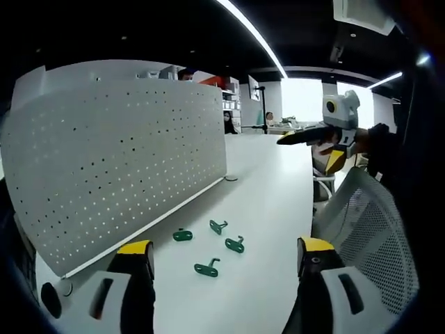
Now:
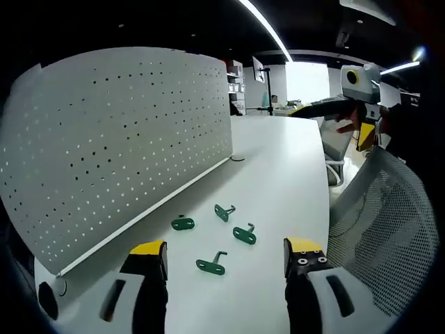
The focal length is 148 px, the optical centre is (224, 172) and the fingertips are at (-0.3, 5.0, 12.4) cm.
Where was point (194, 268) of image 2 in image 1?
[192, 271]
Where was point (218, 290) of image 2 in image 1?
[213, 290]
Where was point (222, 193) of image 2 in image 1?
[216, 210]
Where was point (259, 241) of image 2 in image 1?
[246, 250]
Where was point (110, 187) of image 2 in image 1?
[115, 204]
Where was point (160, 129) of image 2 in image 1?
[161, 151]
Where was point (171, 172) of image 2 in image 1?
[172, 191]
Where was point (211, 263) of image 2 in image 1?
[206, 266]
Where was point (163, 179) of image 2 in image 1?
[164, 196]
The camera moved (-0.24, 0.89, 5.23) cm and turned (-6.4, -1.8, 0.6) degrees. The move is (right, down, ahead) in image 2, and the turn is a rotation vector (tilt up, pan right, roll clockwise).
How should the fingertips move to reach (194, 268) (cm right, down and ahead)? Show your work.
Same point in image 1: (192, 271)
Lens distortion: too large to triangulate
Estimated depth ≈ 19.0 cm
Right of the camera ≈ -4.6 cm
Down from the camera ≈ 14.8 cm
From the fingertips = (right, down, depth) − fingertips = (-4.6, 14.8, 19.0) − (-0.3, 5.0, 12.4) = (-4.3, 9.8, 6.6) cm
If I closed now, would that point be between the fingertips? no
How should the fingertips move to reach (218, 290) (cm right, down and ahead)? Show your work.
Same point in image 1: (213, 290)
Lens distortion: too large to triangulate
Estimated depth ≈ 15.5 cm
Right of the camera ≈ -0.7 cm
Down from the camera ≈ 16.2 cm
From the fingertips = (right, down, depth) − fingertips = (-0.7, 16.2, 15.5) − (-0.3, 5.0, 12.4) = (-0.4, 11.2, 3.1) cm
If I closed now, would that point be between the fingertips? no
